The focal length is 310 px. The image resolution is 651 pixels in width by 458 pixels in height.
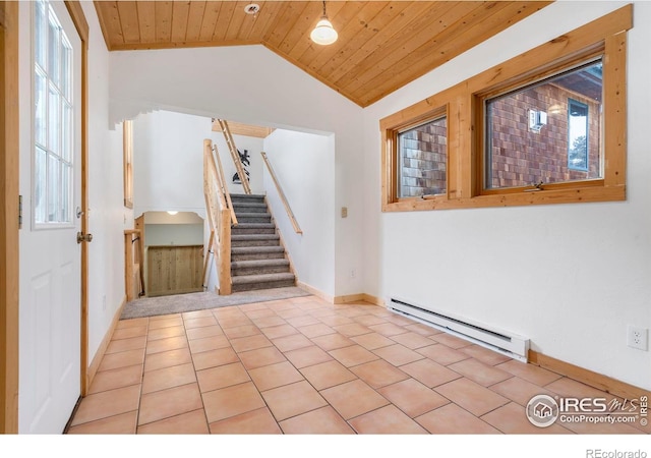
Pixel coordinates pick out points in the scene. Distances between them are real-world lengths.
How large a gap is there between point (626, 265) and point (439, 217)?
134 cm

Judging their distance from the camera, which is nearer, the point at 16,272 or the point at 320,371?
the point at 16,272

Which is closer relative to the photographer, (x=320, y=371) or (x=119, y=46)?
(x=320, y=371)

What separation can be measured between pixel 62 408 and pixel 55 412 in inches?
4.0

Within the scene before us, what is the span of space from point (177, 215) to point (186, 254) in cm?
106

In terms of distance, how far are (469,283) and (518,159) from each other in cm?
105

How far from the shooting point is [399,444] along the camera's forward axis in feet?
4.49

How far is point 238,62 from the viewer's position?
3172 mm

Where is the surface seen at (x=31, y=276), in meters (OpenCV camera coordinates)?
(-1.08, 0.17, 1.14)

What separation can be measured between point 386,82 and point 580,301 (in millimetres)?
2626

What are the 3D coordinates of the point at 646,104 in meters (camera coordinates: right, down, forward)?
(1.73, -0.67, 1.68)

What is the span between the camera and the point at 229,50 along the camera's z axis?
313cm

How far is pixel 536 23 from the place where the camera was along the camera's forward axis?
216cm

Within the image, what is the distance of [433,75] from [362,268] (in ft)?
7.35

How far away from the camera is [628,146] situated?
174 cm

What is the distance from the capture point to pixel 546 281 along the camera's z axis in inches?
83.4

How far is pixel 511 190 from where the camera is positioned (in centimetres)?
237

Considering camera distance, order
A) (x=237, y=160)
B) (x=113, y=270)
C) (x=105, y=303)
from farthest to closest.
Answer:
(x=237, y=160)
(x=113, y=270)
(x=105, y=303)

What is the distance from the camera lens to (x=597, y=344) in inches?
73.7

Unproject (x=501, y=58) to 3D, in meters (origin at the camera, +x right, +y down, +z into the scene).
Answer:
(1.34, -1.30, 2.37)

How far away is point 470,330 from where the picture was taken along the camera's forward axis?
2555 millimetres

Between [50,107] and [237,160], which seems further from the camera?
[237,160]

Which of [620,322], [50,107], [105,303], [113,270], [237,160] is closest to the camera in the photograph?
[50,107]
